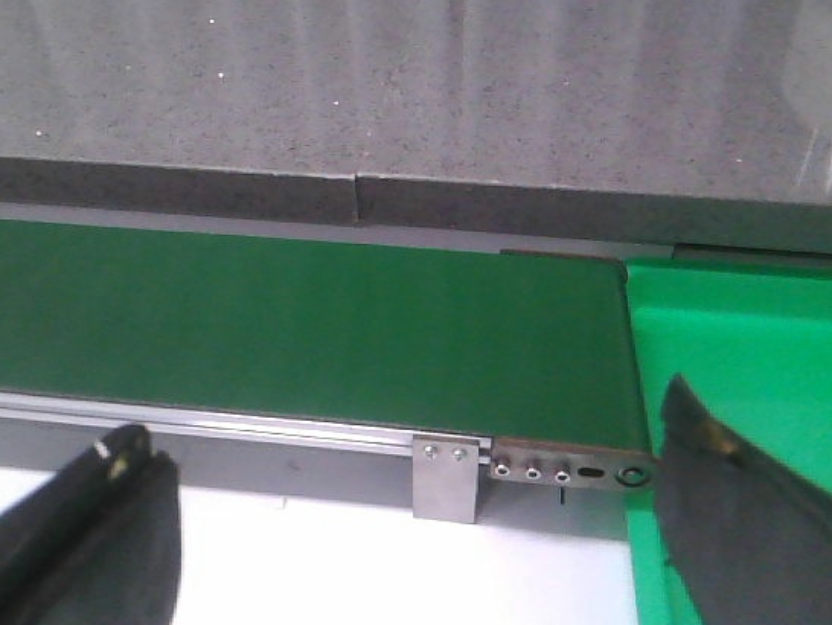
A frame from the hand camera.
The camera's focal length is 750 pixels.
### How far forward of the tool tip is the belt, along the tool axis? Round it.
30 centimeters.

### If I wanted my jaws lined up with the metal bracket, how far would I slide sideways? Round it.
2 centimeters to the right.

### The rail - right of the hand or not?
No.

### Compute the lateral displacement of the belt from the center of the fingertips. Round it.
8 centimeters to the left.

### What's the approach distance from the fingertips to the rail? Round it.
24 centimeters.

